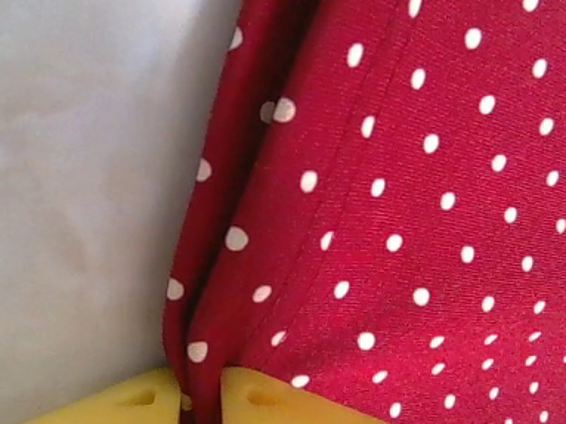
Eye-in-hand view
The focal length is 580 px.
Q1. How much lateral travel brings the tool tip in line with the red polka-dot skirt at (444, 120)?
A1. From here, 36 mm to the right.

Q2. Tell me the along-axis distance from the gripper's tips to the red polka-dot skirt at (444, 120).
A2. About 14 mm, forward only.

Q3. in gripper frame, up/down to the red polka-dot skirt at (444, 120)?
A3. Around 42 mm up, I think.

